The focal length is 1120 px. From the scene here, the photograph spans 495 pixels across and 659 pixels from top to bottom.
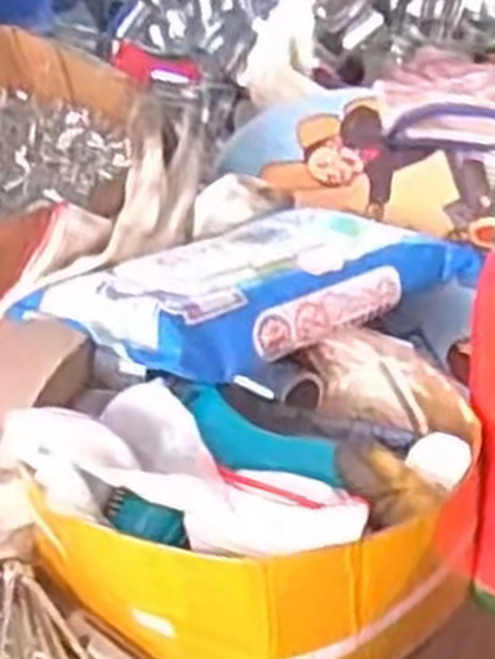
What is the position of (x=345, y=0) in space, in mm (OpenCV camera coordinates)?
(71, -239, 821)

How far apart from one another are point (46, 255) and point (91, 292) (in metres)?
0.04

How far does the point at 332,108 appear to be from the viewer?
62.4 centimetres

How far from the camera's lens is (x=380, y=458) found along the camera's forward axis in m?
0.41

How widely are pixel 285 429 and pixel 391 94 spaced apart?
10.02 inches

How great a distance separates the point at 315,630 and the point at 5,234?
0.734 ft

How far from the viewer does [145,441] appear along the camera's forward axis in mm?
439

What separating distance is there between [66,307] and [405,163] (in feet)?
0.75

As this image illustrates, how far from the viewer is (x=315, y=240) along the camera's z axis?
50.3cm

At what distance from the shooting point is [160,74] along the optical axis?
78.8 centimetres

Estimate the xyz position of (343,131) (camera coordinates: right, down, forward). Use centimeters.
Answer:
(5.3, -10.9, 61.9)

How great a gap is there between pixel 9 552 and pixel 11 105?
268 millimetres

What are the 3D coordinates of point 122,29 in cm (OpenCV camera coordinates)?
(-9.6, -23.1, 87.7)

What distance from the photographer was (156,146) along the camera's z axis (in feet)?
1.73

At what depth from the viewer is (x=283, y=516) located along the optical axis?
39.8cm

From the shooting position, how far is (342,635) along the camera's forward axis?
1.307 feet

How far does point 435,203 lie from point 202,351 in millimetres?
216

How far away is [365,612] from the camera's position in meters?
0.40
